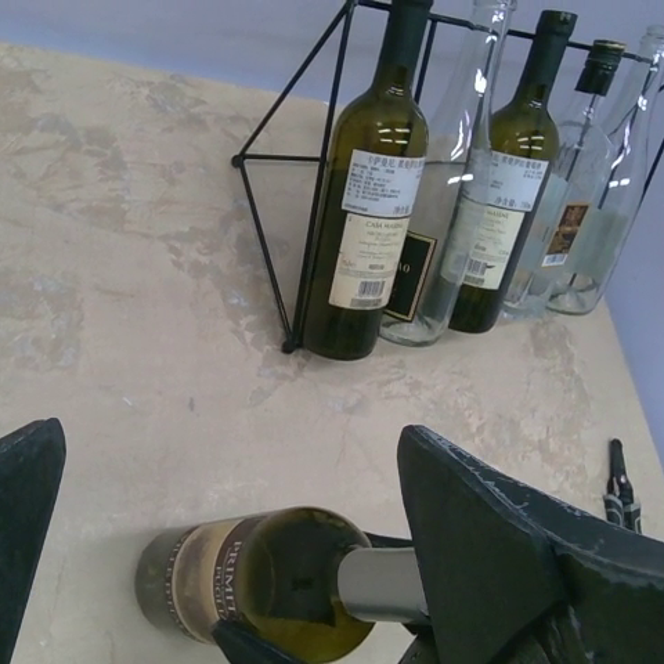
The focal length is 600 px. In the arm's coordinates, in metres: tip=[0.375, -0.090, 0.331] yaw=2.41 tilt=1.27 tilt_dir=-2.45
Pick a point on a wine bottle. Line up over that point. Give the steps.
Wine bottle: pixel (260, 573)
Where the gripper would land: (40, 529)
Offset right in the picture: about 0.078 m
Offset up in the picture: about -0.029 m
Picture right, in the arm's axes = (cos(yaw), sin(yaw)) = (cos(2.41), sin(2.41)) = (-0.744, 0.668)
Picture up, in the arm's axes = (-sin(yaw), cos(yaw)) = (-0.668, -0.744)
Move = offset right * picture right + offset up * picture up = 0.078 * (-0.744, 0.668) + (-0.029) * (-0.668, -0.744) = (-0.039, 0.074) m
Goal = tip + move = (0.375, -0.090) + (-0.039, 0.074) = (0.336, -0.016) m
Length of the move = sqrt((-0.039)^2 + 0.074^2) = 0.084 m
Lined up already (within 0.02 m)? 0.084 >= 0.02, so no
